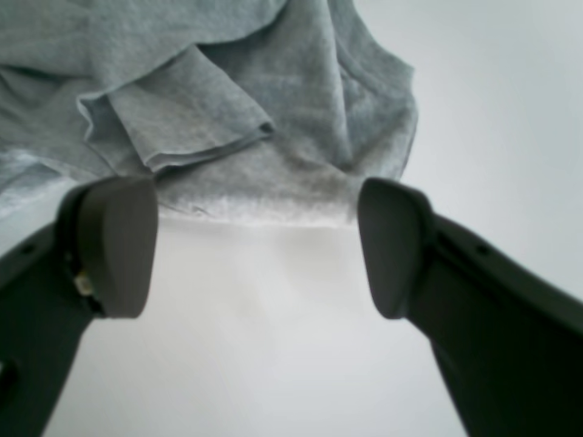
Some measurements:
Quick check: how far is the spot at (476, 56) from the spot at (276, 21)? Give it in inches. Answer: 5.4 in
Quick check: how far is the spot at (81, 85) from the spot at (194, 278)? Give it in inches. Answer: 6.9 in
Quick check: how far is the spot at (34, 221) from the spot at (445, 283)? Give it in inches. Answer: 9.8 in
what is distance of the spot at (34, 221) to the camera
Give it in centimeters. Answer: 20.9 cm
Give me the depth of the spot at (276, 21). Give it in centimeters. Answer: 23.6 cm
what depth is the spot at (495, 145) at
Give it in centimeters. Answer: 20.8 cm
